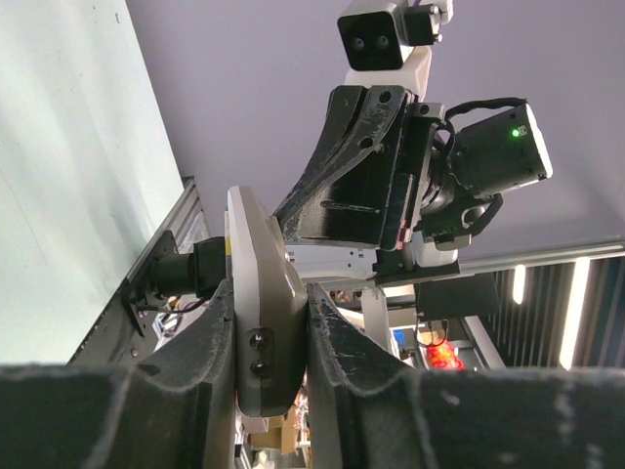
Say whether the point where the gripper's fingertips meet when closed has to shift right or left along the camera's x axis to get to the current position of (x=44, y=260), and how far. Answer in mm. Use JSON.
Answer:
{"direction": "left", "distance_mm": 254}

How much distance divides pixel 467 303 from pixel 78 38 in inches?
40.23

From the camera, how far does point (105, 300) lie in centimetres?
49.8

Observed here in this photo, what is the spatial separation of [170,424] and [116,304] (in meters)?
0.530

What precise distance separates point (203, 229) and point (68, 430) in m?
0.899

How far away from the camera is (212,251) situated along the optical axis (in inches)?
23.17

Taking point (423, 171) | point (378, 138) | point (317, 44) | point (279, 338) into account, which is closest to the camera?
point (279, 338)

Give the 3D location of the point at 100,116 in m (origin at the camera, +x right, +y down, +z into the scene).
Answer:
(-0.284, -0.157, 0.539)

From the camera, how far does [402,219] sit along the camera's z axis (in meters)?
0.267

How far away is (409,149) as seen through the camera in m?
0.272

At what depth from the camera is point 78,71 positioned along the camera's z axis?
0.504 m

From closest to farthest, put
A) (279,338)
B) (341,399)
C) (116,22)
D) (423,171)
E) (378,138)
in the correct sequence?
(341,399)
(279,338)
(378,138)
(423,171)
(116,22)

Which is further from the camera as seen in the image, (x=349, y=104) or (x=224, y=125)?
(x=224, y=125)

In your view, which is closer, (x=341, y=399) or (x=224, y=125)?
(x=341, y=399)

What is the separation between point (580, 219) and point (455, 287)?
31.9 cm

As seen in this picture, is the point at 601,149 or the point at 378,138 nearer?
the point at 378,138

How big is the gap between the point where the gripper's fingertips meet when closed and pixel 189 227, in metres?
0.711

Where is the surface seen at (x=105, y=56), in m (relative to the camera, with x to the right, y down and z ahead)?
(-0.296, -0.255, 0.578)

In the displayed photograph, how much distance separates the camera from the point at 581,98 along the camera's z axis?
32.53 inches

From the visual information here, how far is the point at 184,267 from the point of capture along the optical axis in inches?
23.89

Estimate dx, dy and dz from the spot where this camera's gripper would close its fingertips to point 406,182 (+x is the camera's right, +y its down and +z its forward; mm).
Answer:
(70, -51, 115)

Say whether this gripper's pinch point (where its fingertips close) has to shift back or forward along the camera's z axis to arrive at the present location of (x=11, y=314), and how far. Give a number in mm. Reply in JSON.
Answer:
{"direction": "forward", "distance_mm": 197}

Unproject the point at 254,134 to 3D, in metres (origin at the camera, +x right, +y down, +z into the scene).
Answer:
(-0.118, -0.201, 0.840)

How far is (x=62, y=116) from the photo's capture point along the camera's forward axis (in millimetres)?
458

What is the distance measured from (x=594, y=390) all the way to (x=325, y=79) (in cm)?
81.8

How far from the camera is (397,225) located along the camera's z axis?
26.5cm

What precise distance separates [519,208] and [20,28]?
3.039 ft
